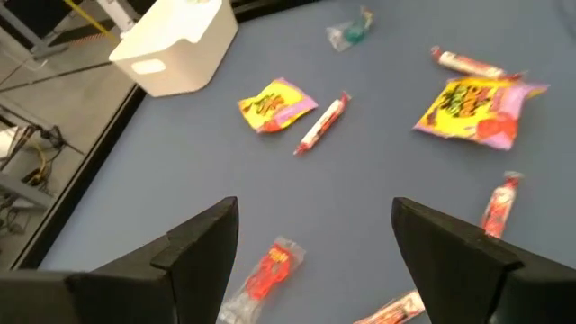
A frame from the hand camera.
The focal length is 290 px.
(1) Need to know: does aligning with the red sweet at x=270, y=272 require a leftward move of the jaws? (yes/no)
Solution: yes
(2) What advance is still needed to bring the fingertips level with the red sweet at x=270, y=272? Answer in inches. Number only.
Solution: 3.7
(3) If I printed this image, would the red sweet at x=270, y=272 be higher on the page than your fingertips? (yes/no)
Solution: no
